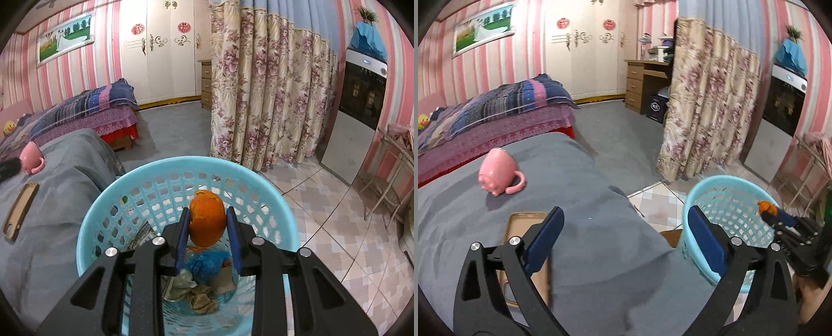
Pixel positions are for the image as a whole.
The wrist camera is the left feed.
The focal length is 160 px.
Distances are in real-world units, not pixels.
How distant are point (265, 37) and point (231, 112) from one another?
0.398 meters

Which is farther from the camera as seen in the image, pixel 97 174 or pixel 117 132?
pixel 117 132

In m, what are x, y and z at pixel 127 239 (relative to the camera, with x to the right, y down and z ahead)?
(-0.127, 0.111, 0.210)

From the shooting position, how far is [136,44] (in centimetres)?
166.8

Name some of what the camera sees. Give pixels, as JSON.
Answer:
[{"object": "metal rack", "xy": [393, 165]}, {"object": "light blue mesh basket", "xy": [181, 165]}]

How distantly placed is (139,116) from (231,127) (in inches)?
69.37

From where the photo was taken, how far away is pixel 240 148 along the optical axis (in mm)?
824

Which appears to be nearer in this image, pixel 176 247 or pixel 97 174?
pixel 176 247

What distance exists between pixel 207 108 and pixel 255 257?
2258 mm

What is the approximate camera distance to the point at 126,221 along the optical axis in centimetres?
21.4

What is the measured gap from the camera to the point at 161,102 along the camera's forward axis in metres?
2.426

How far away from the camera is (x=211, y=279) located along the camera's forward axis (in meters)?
0.264

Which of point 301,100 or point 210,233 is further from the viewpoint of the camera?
point 301,100

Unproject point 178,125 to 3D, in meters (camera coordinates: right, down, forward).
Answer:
(-0.329, -0.492, 1.708)

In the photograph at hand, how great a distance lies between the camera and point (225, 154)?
79.9 cm

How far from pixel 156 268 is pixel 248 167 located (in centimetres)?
87.0

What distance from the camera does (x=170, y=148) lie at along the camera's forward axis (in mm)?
1295

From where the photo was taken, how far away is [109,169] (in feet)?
1.199
